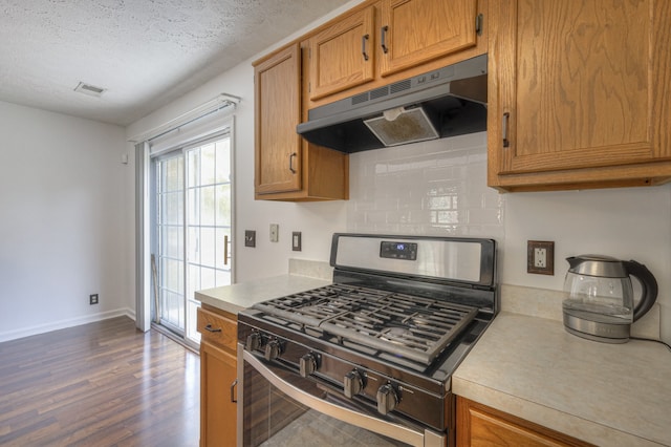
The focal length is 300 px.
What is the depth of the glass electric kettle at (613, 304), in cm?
90.7
